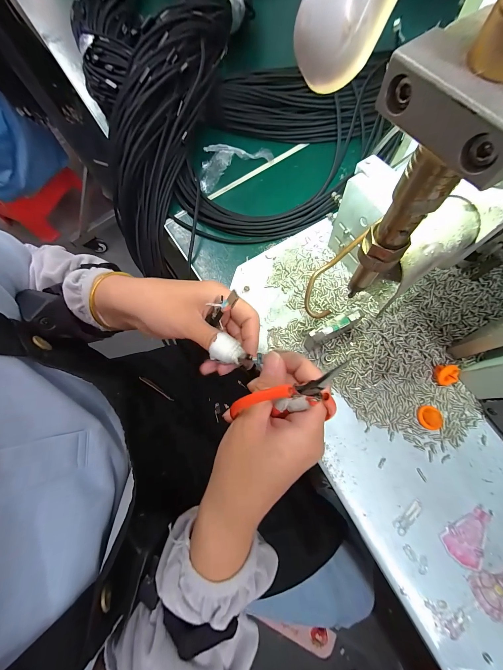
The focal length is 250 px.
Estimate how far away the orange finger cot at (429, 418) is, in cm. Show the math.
Endpoints: (416, 418), (442, 418)
True size ≈ 2.3 cm
Size in the image = 442 - 416 = 26 px
Depth = focal length * true size / size in the image = 250 * 2.3 / 26 = 22.1 cm
